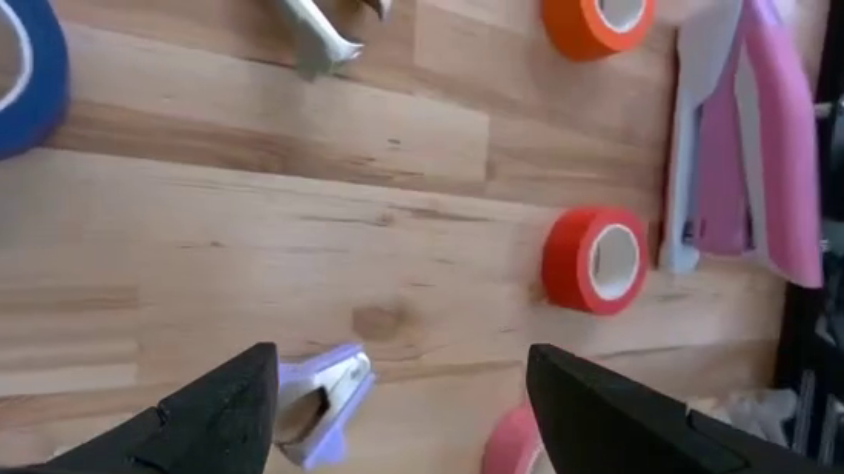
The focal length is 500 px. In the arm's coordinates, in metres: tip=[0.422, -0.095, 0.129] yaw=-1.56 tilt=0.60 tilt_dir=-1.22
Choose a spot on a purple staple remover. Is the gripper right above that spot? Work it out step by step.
Purple staple remover: pixel (322, 403)
Spot straight below the gripper: (230, 289)
Gap right in the image ~ 0.033 m
Gap up in the image ~ -0.052 m
Image right, in the arm's axes = (cos(yaw), sin(yaw)) = (cos(-1.56), sin(-1.56)) = (0.011, -1.000)
Image up, in the arm's axes = (-sin(yaw), cos(yaw)) = (1.000, 0.011)
Move = gap right * image right + gap up * image up = 0.033 * (0.011, -1.000) + (-0.052) * (1.000, 0.011) = (-0.052, -0.034) m
Goal = tip + move = (0.422, -0.095) + (-0.052, -0.034) = (0.370, -0.129) m
Length of the move = sqrt((-0.052)**2 + (-0.034)**2) = 0.062 m
Lined up (within 0.02 m)? 0.062 >= 0.02, so no
